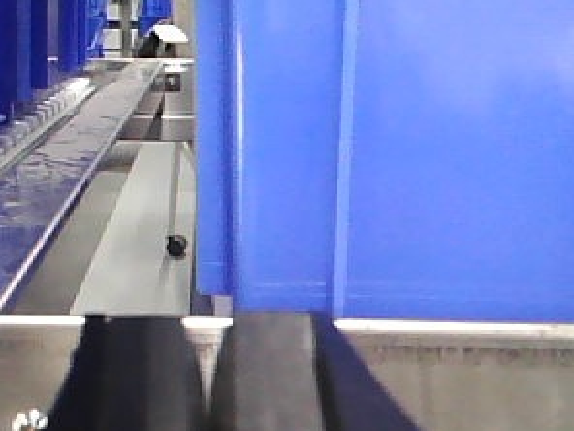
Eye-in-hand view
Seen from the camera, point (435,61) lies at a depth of 24 cm.
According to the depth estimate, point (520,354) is 24 cm from the camera.
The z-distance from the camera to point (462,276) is 25 cm.
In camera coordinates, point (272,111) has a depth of 25 cm.
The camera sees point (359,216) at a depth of 25 cm.
